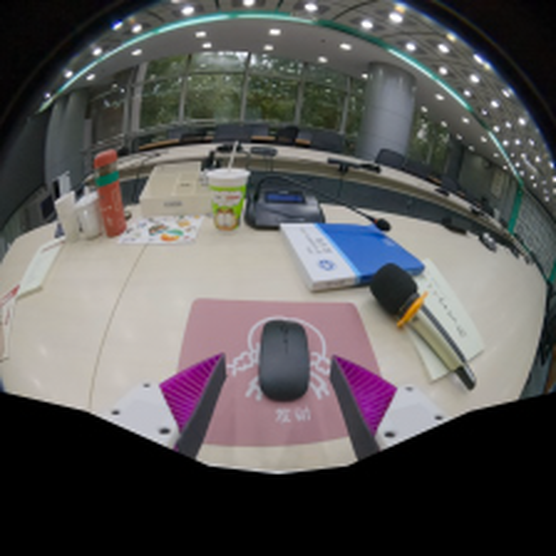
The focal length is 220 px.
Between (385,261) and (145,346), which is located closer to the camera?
(145,346)

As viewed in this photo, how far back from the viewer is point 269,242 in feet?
1.539

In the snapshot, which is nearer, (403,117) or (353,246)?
(353,246)

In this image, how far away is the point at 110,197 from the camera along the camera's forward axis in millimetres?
369

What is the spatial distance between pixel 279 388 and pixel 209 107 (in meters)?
5.310

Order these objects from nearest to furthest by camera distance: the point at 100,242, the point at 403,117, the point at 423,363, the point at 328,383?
the point at 328,383 < the point at 423,363 < the point at 100,242 < the point at 403,117

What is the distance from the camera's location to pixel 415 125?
429.6cm

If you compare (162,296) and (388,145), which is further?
(388,145)

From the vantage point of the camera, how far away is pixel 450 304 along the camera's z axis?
14.08 inches

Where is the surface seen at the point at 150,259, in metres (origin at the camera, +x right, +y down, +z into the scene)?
(-0.256, -0.036, 0.379)

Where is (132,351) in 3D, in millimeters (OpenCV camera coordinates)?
(-195, 99, 229)

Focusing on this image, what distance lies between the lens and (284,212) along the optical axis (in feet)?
1.713

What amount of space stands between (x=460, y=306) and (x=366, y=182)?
5.242 ft

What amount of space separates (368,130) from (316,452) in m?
4.384

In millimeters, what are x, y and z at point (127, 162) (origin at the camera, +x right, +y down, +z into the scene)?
(-1327, -1011, 1347)

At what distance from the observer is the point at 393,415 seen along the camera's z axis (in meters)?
0.072

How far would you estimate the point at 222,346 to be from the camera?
26.2 centimetres

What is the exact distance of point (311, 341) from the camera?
284 mm

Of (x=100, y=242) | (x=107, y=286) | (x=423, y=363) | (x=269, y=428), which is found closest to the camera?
(x=269, y=428)

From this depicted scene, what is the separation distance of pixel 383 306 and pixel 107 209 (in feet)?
2.040

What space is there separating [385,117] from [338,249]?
395.2cm

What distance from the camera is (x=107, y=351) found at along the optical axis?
217 millimetres

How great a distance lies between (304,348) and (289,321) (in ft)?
0.158
